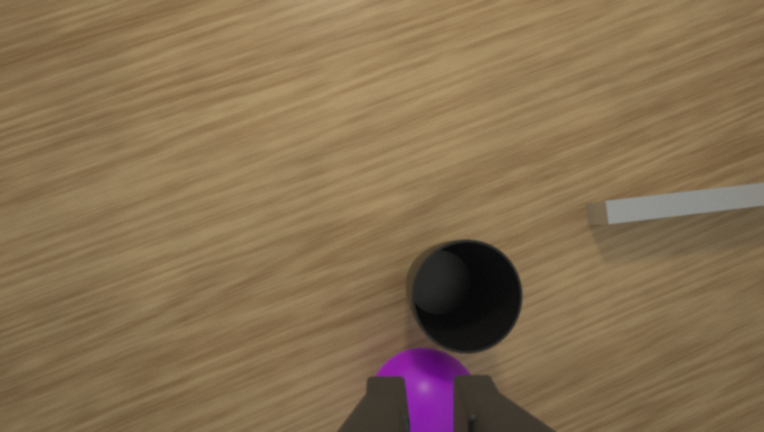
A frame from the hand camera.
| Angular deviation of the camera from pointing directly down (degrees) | 6 |
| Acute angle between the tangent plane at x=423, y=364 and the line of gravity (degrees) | 27 |
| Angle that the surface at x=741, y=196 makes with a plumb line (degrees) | 90 |
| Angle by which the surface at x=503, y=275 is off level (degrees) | 86 |
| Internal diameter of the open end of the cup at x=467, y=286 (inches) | 2 |
